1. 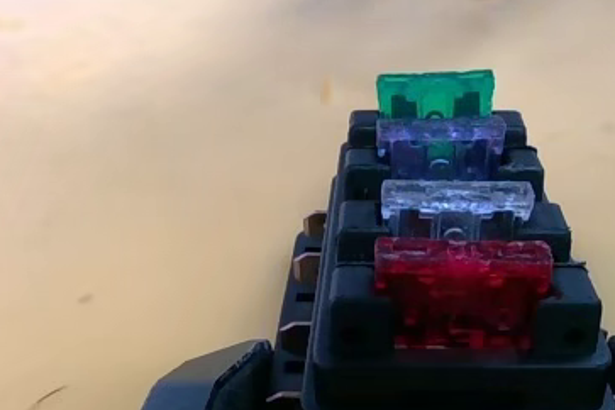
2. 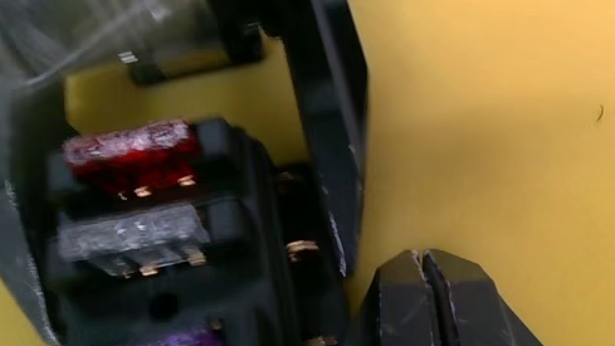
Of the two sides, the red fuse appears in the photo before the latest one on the right.
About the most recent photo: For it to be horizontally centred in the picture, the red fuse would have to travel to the right.
